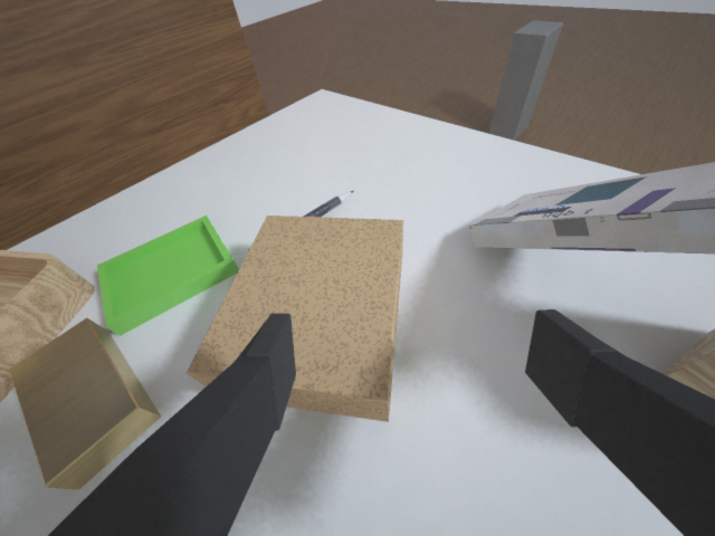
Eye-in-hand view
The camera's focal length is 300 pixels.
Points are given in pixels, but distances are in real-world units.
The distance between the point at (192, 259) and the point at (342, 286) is 154 mm.
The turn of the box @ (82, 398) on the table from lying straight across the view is 41°.
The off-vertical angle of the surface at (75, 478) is 0°.
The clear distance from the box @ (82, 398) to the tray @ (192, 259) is 4 mm.
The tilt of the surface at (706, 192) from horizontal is 40°.
